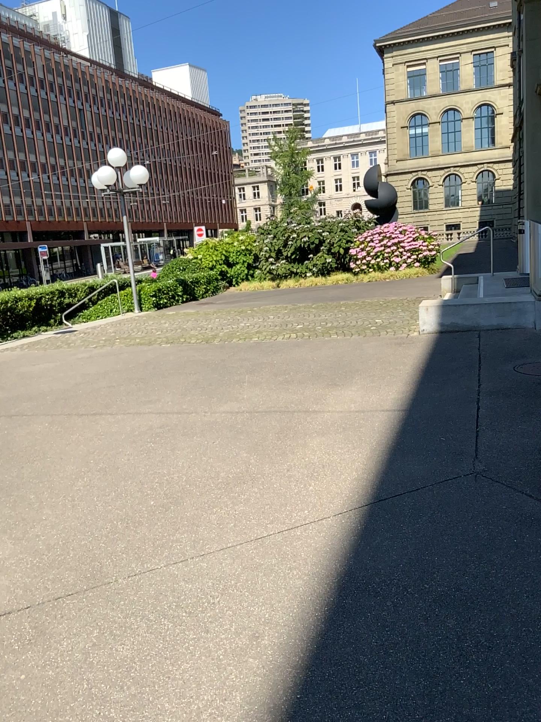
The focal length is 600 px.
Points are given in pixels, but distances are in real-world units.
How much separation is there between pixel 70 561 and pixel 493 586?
2022 mm

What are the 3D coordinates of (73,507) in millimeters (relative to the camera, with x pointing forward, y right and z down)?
(3707, -1208, 952)

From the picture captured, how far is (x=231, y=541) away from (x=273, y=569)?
37 centimetres

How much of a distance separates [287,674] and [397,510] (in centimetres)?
133

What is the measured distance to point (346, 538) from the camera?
3057mm

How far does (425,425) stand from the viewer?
4.63 meters

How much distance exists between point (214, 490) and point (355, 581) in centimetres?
134

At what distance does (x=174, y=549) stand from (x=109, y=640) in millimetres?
682

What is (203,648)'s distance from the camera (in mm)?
2336

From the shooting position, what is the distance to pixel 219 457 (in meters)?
4.41

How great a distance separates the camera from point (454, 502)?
3.33m

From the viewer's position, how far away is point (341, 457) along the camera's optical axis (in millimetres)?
4184

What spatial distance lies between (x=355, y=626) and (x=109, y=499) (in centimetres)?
194

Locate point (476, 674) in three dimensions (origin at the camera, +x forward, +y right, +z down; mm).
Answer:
(2066, 711, 1102)

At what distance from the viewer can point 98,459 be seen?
457 cm

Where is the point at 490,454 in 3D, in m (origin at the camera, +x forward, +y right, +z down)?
(3.95, 1.45, 0.66)

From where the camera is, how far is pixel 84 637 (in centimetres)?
246

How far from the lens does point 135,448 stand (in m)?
4.77
